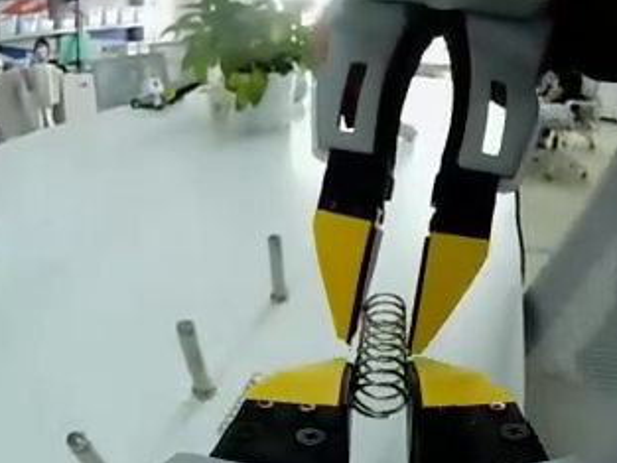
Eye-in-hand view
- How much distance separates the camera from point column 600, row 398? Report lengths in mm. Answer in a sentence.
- Point column 600, row 398 lies at roughly 191 mm from the camera.
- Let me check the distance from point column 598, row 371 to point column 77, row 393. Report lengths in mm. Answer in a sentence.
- The actual distance between point column 598, row 371 and point column 77, row 393 is close to 343 mm.
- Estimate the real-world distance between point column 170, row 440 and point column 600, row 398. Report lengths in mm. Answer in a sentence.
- The straight-line distance between point column 170, row 440 and point column 600, row 398 is 256 mm.
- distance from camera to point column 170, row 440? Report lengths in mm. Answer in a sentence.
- Measured from the camera, point column 170, row 440 is 223 mm away.
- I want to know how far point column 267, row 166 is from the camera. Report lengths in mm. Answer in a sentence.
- From where the picture was taken, point column 267, row 166 is about 679 mm away.
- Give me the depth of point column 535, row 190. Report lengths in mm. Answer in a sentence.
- Looking through the camera, point column 535, row 190 is about 2655 mm away.
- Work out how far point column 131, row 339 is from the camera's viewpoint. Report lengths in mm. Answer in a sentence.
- The camera is separated from point column 131, row 339 by 304 mm.
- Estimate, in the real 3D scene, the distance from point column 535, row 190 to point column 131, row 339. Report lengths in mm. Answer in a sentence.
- The distance separating point column 535, row 190 and point column 131, row 339 is roughly 2951 mm.
